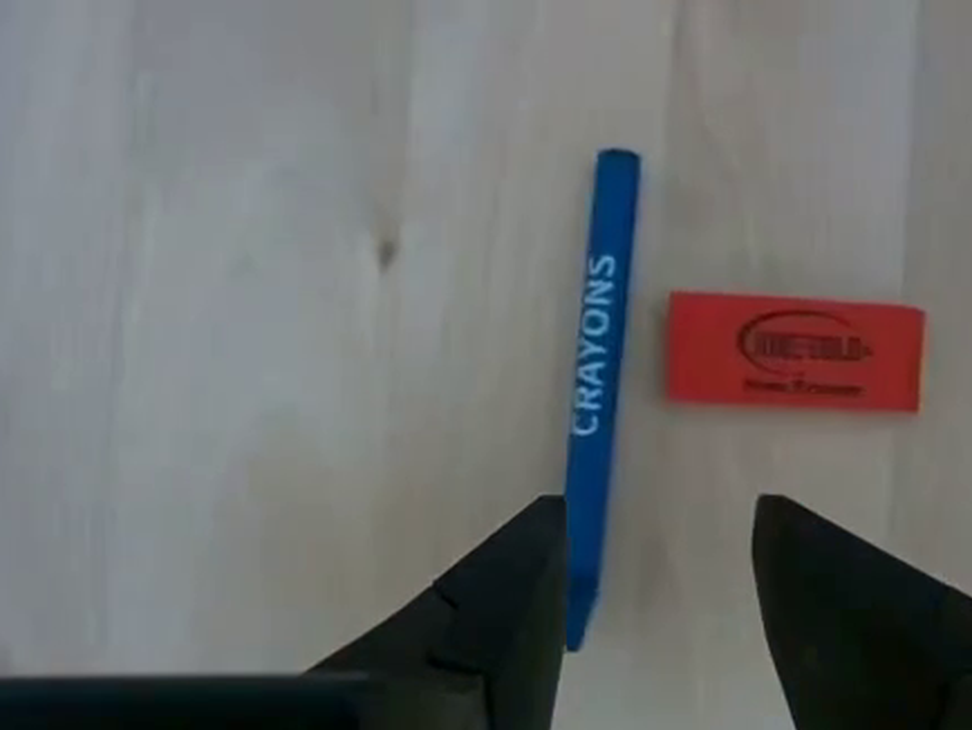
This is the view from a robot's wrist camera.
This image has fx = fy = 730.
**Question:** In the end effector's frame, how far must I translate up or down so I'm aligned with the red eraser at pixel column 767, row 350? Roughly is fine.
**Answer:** Up 2cm

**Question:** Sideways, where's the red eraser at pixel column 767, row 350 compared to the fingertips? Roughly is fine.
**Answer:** Right 2cm

